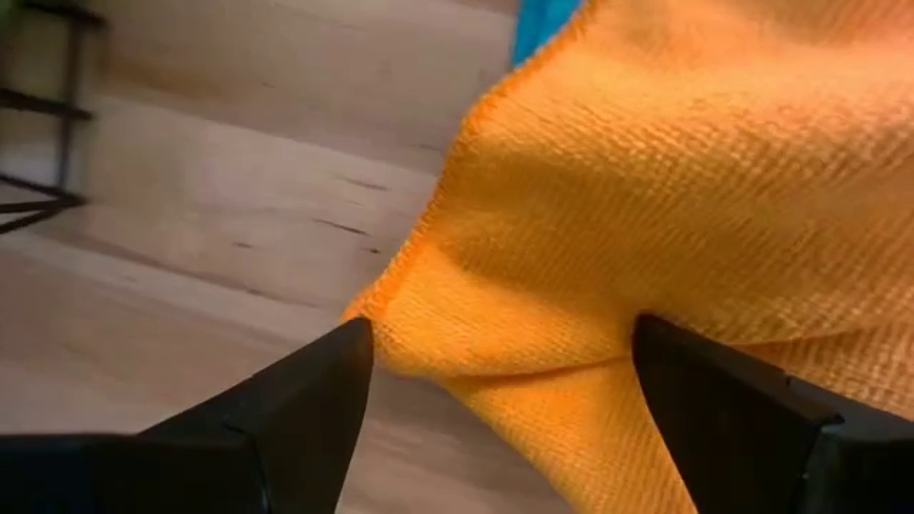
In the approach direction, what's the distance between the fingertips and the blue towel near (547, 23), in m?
0.035 metres.
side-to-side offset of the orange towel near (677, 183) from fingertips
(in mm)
Right by 28 millimetres.
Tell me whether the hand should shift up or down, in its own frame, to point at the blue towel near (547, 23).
Up.
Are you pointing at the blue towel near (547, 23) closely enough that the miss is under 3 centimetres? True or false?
False.
